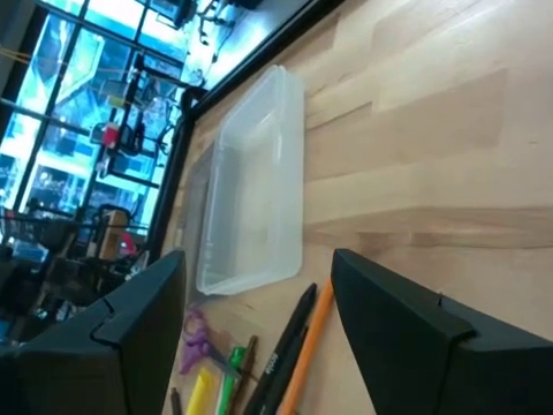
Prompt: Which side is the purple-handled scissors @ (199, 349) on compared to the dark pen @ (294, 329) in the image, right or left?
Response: Left.

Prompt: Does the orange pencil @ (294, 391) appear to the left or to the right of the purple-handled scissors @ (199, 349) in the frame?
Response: Right.

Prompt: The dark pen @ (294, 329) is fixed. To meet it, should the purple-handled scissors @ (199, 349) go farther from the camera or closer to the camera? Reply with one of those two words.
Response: Closer.

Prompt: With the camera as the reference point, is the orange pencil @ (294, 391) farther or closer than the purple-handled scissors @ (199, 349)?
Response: Closer.

